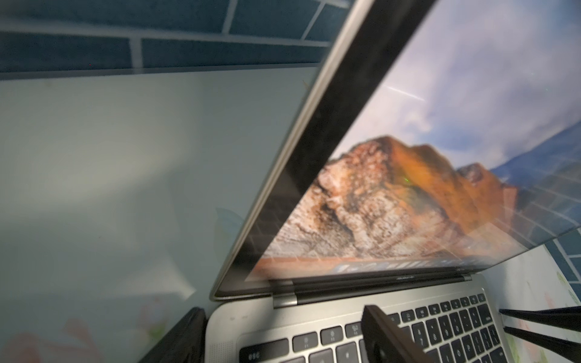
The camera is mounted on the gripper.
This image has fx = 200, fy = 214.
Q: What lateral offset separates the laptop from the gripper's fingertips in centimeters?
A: 4.2 cm right.
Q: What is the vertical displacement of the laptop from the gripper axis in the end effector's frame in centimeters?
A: 5.3 cm up.
